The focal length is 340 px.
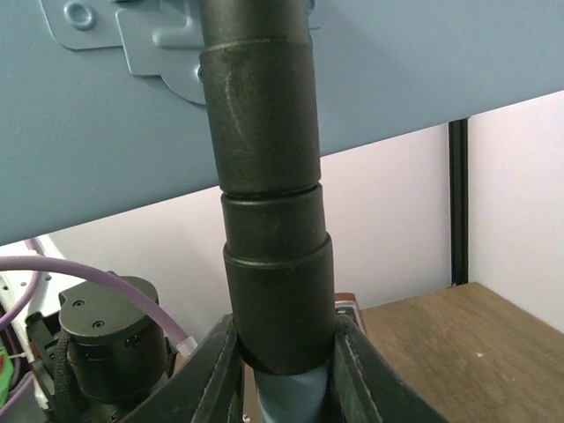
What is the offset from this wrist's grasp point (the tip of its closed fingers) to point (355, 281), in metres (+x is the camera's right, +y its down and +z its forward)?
(0.182, 0.136, 0.742)

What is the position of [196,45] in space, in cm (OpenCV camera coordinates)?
(-2.0, -4.0, 8.1)

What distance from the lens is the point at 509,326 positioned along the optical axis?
25.54 inches

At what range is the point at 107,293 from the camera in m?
0.22

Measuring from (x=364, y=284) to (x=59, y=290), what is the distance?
0.68 m

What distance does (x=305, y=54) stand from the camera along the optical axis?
0.07 m

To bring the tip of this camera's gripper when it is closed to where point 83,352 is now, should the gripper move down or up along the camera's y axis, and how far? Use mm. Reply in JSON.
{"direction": "down", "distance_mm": 47}

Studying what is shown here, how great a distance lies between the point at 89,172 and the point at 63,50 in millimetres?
27

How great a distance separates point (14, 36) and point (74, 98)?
0.02m

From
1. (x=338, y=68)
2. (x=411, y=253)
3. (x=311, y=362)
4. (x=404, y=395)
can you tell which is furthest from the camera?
(x=411, y=253)

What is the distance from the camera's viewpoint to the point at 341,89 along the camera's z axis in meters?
0.10

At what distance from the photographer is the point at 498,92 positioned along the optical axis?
0.12m

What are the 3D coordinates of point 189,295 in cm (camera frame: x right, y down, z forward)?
(-20.4, 19.0, 77.5)

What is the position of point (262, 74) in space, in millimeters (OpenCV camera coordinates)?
(-3, -24, 61)

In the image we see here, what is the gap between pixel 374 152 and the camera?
0.76 meters

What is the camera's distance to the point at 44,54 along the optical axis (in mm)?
74

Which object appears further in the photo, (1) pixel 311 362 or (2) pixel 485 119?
(2) pixel 485 119

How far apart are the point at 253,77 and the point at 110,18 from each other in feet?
0.13

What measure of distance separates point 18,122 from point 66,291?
0.614ft

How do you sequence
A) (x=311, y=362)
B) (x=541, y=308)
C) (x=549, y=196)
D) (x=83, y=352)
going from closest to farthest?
(x=311, y=362) < (x=83, y=352) < (x=549, y=196) < (x=541, y=308)

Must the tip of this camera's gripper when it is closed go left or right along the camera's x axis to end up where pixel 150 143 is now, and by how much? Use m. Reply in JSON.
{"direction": "left", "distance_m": 0.034}

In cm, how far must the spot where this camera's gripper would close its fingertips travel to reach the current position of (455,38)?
10.7

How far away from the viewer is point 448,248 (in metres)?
0.86

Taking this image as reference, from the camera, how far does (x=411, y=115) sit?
4.41 inches

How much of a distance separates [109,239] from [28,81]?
710 mm

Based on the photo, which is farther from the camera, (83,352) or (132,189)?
(83,352)
